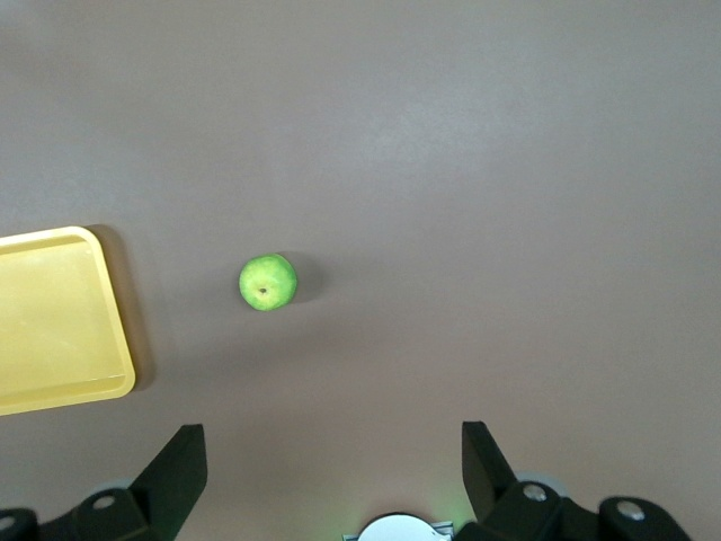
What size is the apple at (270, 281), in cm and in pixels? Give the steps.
Physical span: about 7.7 cm
Opposite edges: (240, 289), (295, 275)
Span in the image = sqrt((295 - 240)^2 + (289 - 275)^2) = 57 px
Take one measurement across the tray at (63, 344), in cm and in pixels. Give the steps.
Physical span: about 26.2 cm
Opposite edges: (42, 231), (69, 403)
Span in the image = sqrt((69 - 42)^2 + (403 - 231)^2) = 174 px
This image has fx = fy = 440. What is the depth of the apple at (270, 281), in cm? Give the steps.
Depth = focal length * physical span / span in the image = 440 * 7.7 / 57 = 59.4 cm
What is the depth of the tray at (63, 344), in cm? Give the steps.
Depth = focal length * physical span / span in the image = 440 * 26.2 / 174 = 66.3 cm
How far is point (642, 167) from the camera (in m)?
0.616
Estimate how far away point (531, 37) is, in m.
0.587
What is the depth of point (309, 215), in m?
0.635
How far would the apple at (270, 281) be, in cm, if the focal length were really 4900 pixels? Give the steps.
Depth = focal length * physical span / span in the image = 4900 * 7.7 / 57 = 661.9 cm
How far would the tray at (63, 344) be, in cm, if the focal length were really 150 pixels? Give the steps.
Depth = focal length * physical span / span in the image = 150 * 26.2 / 174 = 22.6 cm
